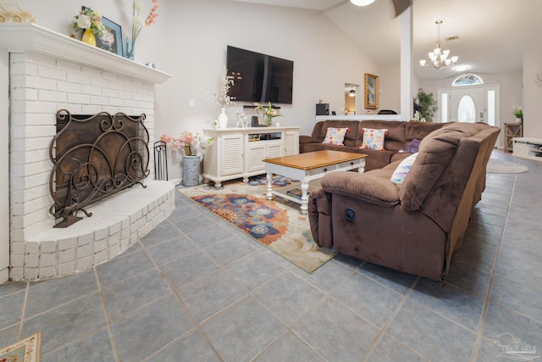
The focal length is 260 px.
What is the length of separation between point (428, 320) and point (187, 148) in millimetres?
3299

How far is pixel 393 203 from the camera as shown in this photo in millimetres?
1417

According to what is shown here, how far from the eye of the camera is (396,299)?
4.46 ft

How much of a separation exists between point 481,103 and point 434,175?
9.72 meters

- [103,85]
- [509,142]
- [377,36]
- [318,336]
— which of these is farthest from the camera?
[509,142]

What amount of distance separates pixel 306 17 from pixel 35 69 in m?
4.98

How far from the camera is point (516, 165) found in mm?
5094

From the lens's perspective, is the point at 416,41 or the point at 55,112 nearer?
the point at 55,112

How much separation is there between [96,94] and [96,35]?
0.59 metres

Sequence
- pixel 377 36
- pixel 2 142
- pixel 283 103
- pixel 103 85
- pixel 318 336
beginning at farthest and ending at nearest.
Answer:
pixel 377 36
pixel 283 103
pixel 103 85
pixel 2 142
pixel 318 336

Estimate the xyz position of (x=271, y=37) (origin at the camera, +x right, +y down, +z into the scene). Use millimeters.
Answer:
(8, -2543, 4590)

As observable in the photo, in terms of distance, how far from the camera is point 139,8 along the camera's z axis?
8.83 feet

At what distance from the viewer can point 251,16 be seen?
425 cm

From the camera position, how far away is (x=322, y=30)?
559cm

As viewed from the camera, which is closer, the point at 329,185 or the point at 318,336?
the point at 318,336

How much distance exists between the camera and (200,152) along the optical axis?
12.7 feet

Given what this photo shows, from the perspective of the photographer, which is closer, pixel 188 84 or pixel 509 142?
pixel 188 84

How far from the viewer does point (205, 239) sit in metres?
2.04

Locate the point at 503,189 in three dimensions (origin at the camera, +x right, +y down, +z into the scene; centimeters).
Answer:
(312, 11, 346)

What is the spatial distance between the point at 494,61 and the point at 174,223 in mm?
9176

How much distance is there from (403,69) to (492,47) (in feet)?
12.2

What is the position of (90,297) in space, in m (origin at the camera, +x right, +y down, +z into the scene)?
(-0.95, 0.61, 1.36)

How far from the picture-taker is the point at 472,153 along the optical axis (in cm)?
119
